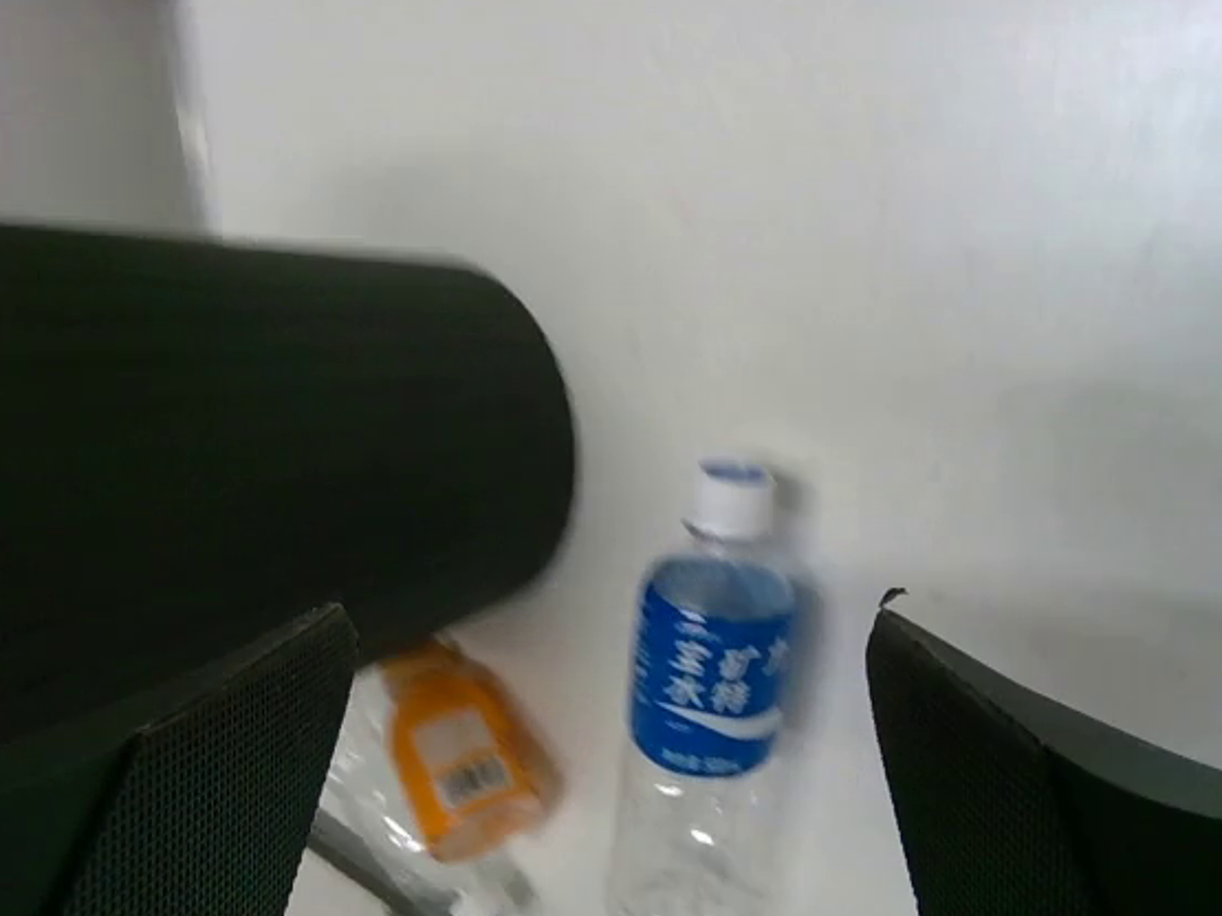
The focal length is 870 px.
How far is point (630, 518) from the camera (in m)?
0.409
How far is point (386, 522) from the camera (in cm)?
32.7
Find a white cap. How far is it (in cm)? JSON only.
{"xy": [736, 489], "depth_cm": 32.3}
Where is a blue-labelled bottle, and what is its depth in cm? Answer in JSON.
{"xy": [716, 600], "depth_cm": 32.4}
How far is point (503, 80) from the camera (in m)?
0.400
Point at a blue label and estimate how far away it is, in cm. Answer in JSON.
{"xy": [705, 716], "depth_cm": 33.0}
